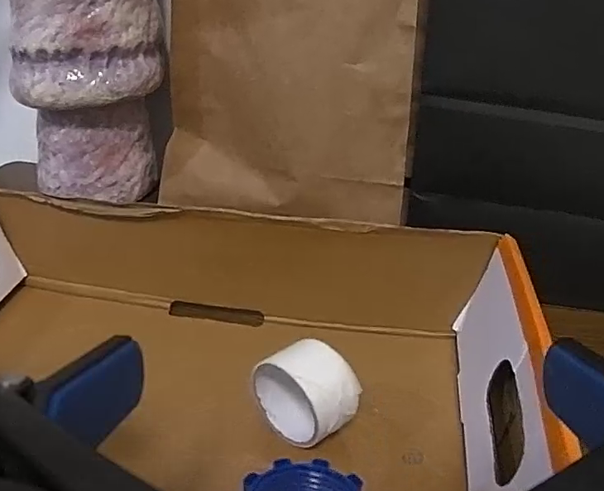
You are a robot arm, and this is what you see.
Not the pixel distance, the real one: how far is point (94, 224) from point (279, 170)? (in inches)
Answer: roughly 6.0 in
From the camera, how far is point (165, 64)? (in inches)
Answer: Roughly 19.5 in from the viewpoint.
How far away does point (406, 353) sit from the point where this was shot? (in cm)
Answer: Close to 34.3 cm.
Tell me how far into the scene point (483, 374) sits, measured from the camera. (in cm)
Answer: Estimated at 28.6 cm.
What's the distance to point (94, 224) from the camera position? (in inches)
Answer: 14.3 in or so.
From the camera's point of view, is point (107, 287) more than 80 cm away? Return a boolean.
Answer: False
